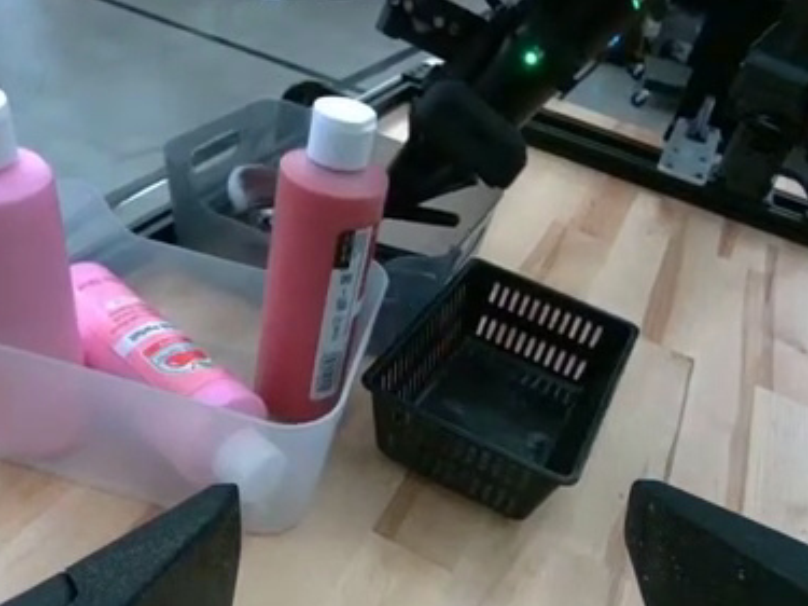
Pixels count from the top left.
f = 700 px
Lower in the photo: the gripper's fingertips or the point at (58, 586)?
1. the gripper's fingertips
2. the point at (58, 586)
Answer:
2. the point at (58, 586)
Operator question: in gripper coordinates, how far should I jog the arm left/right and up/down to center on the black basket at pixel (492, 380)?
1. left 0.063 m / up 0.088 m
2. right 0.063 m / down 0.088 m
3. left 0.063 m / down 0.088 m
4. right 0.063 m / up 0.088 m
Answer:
2. right 0.063 m / down 0.088 m
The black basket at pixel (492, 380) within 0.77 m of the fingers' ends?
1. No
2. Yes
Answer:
2. Yes
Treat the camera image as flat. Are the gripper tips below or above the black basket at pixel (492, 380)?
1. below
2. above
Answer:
1. below
